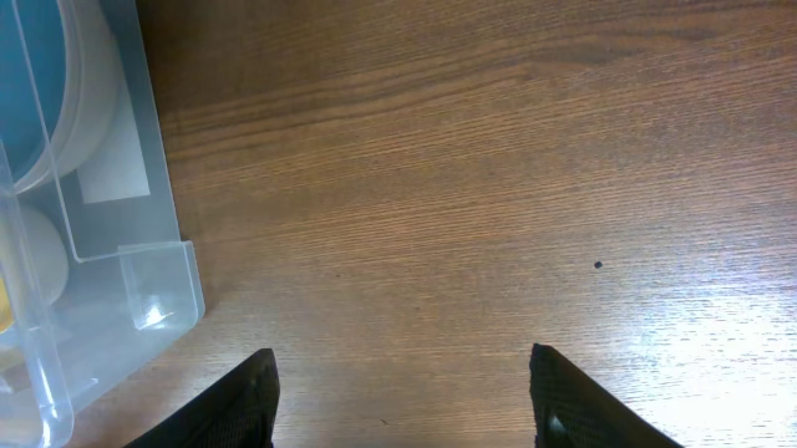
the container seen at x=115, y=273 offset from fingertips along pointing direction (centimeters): 19
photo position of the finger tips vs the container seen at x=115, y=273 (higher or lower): lower
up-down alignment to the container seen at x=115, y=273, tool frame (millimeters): down by 93
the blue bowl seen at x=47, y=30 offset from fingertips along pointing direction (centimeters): 20
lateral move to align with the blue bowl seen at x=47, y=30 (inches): left by 9
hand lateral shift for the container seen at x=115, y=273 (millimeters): left by 218
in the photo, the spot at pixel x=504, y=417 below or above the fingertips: below
